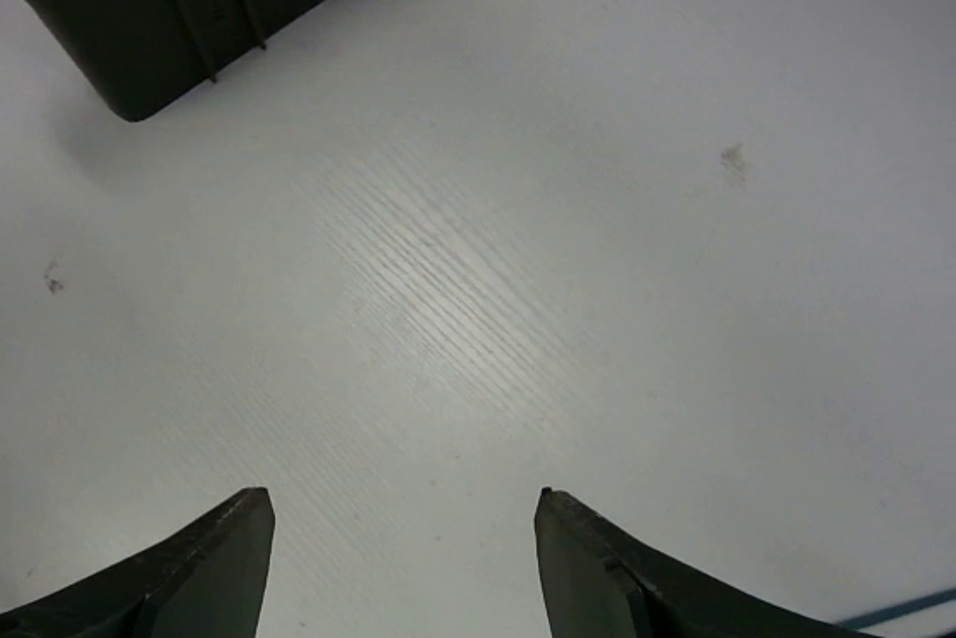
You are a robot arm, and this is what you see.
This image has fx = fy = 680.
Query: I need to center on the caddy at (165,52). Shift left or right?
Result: left
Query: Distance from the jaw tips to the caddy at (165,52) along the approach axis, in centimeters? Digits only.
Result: 26.7
